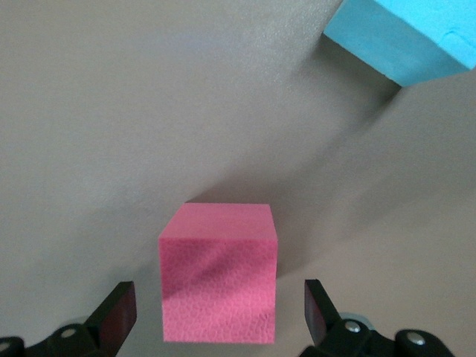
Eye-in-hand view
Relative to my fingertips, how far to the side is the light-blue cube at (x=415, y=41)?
Right: 8.8 cm
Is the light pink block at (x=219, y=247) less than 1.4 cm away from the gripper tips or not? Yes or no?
No
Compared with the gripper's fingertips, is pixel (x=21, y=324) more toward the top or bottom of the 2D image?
Bottom
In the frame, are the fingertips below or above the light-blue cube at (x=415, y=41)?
Below
